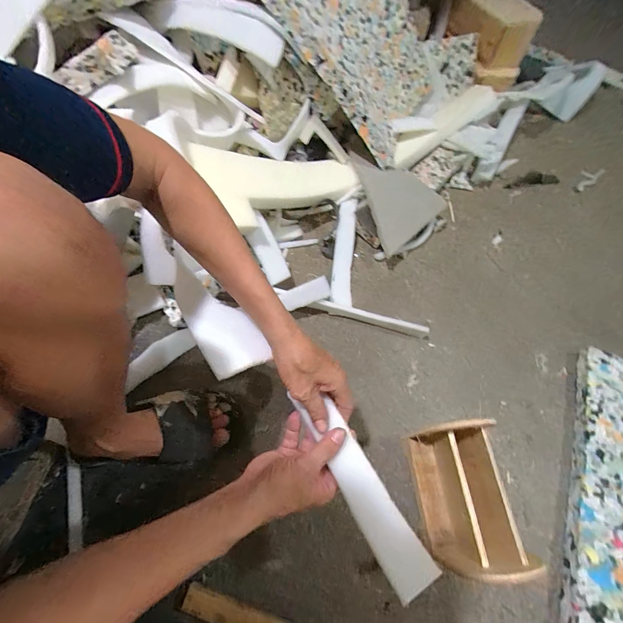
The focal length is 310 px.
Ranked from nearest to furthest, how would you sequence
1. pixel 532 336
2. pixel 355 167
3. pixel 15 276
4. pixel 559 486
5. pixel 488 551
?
pixel 15 276 < pixel 488 551 < pixel 559 486 < pixel 532 336 < pixel 355 167

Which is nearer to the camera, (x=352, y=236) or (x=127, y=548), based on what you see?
(x=127, y=548)

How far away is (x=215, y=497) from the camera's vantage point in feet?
1.01

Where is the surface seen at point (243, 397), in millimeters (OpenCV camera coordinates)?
(-127, 162, 572)

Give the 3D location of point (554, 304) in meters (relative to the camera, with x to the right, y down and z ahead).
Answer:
(0.541, -0.016, 0.679)

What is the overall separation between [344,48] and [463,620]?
1.08 metres

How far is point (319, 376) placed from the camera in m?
0.34

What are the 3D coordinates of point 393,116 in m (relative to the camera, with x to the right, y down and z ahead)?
(0.228, -0.544, 0.852)

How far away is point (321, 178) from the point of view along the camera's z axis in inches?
27.72

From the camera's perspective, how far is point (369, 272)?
2.278 ft

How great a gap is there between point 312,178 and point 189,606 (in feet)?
2.55

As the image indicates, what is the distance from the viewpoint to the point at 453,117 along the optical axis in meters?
0.84

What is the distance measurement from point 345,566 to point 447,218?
0.73 meters

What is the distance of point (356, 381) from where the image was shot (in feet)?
1.92

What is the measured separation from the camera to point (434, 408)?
1.847 ft

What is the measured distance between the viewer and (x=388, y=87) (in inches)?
31.78

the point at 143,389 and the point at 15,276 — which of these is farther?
the point at 143,389

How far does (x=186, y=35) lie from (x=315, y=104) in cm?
28.8

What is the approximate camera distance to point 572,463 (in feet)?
1.73

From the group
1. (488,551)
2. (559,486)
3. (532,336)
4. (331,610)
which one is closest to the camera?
(488,551)

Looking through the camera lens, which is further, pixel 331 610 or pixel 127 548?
pixel 331 610

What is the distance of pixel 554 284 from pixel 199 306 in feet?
2.54

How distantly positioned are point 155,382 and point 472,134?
0.99m
